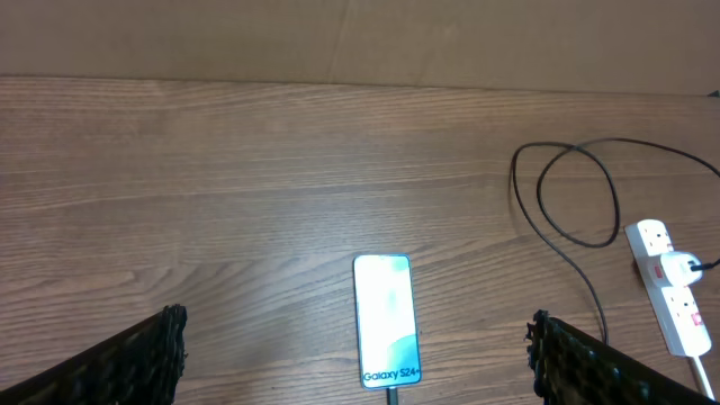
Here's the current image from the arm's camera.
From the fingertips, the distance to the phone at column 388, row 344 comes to 38.3 centimeters.
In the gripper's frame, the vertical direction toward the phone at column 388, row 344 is down.
